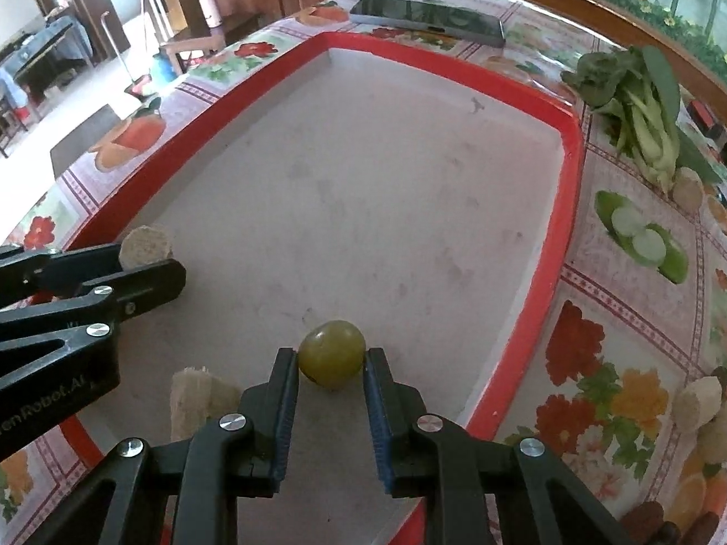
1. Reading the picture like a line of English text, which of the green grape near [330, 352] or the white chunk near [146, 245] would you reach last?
the green grape
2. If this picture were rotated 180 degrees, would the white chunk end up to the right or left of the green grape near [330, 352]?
right
